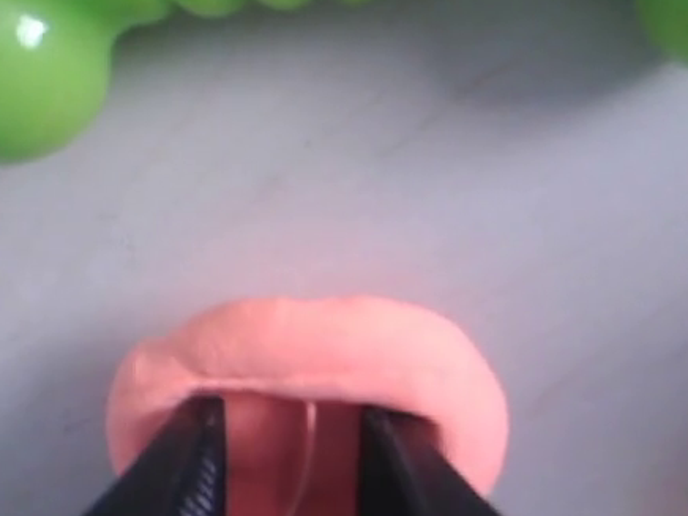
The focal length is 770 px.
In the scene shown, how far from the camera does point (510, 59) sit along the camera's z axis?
0.121 meters

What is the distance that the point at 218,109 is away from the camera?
0.121m

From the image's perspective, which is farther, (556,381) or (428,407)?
(556,381)

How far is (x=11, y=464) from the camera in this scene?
0.143 m

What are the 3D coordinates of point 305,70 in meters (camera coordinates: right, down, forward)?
(-0.006, -0.029, 0.120)

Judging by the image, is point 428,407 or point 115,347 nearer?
point 428,407

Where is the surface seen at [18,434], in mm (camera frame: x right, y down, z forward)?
(-60, 33, 141)

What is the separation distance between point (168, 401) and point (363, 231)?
0.043m

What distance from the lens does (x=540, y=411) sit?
0.471 ft

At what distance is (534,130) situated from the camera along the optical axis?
4.92 inches

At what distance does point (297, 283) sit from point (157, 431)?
0.035m

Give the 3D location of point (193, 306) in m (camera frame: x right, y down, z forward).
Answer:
(-0.026, 0.009, 0.133)

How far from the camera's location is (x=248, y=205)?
12.7 centimetres

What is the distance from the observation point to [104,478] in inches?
5.72

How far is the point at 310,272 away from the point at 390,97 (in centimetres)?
3.2

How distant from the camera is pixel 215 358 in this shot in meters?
0.109

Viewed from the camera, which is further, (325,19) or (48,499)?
(48,499)

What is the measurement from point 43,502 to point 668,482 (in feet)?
0.385

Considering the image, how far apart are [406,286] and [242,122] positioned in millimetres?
39

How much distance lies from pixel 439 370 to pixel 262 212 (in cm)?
3.9

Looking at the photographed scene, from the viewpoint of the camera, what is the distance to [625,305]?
0.137 m
